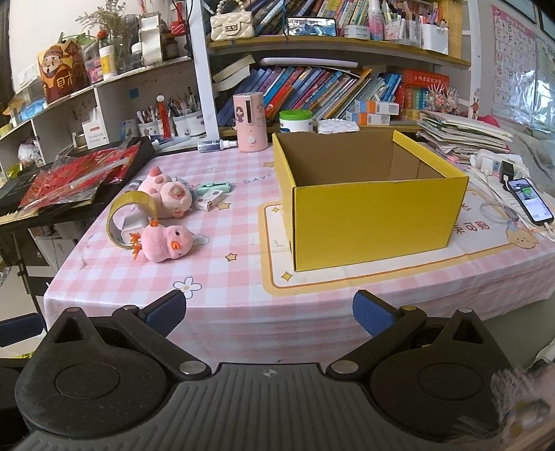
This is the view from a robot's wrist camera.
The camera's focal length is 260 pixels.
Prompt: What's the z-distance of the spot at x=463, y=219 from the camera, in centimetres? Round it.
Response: 39 cm

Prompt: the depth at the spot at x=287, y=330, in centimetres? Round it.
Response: 32 cm

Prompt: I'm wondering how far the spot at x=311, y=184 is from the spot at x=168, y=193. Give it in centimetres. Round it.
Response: 27 cm

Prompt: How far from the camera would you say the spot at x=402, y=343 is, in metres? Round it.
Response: 0.07 m

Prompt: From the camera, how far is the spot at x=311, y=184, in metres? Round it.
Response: 0.50 m

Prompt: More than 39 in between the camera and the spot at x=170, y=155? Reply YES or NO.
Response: NO

